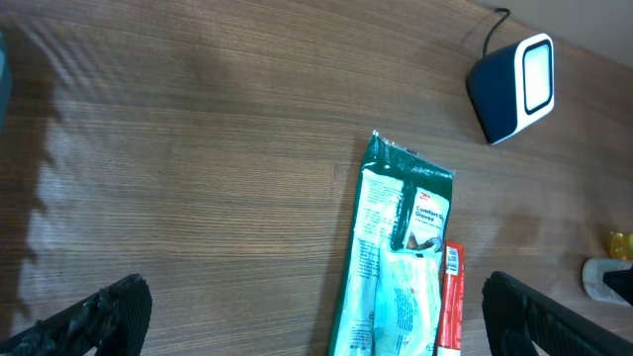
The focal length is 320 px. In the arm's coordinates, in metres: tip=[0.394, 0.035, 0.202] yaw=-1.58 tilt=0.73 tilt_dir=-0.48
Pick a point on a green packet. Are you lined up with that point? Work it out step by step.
Green packet: pixel (388, 310)
Where the gripper would land if lowered vertically: (224, 254)
Gap right in the picture ~ 0.155 m
Gap up in the picture ~ -0.053 m
Picture right, in the arm's axes = (cos(yaw), sin(yaw)) = (cos(-1.58), sin(-1.58)) = (-0.009, -1.000)
Picture up, in the arm's axes = (-sin(yaw), cos(yaw)) = (1.000, -0.009)
Move = gap right * picture right + gap up * picture up = 0.155 * (-0.009, -1.000) + (-0.053) * (1.000, -0.009) = (-0.054, -0.155) m
Goal = tip + move = (0.394, 0.035) + (-0.054, -0.155) = (0.340, -0.120) m
Distance to move = sqrt((-0.054)**2 + (-0.155)**2) = 0.164 m
Lined up (within 0.02 m)? 0.164 >= 0.02, so no
